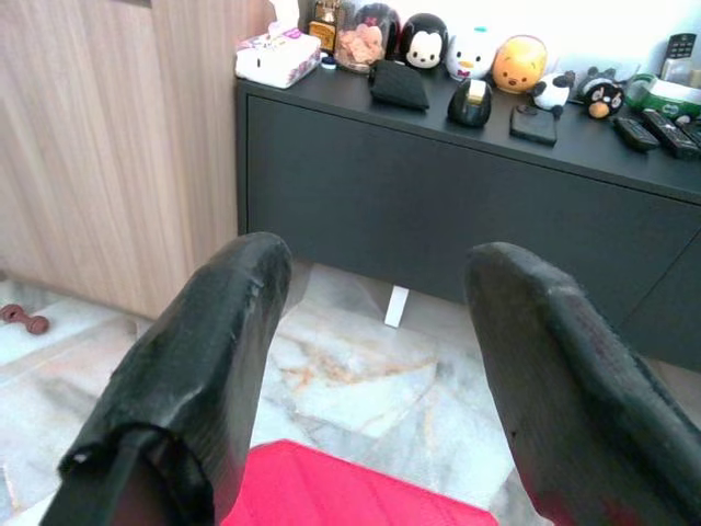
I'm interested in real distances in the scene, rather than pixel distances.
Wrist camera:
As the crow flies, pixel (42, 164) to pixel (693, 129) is 121.6 cm.
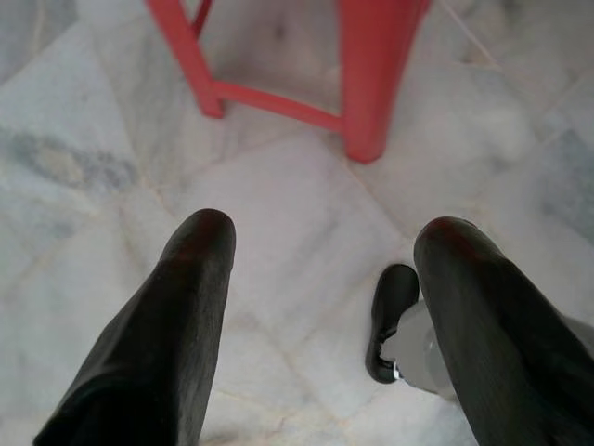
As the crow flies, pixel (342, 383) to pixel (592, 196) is 52.5 cm.
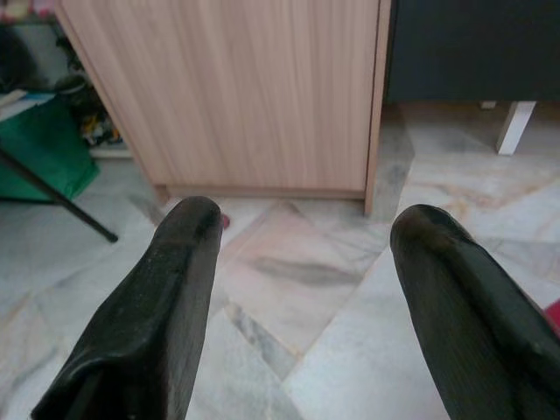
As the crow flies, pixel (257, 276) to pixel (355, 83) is 45.6 cm.
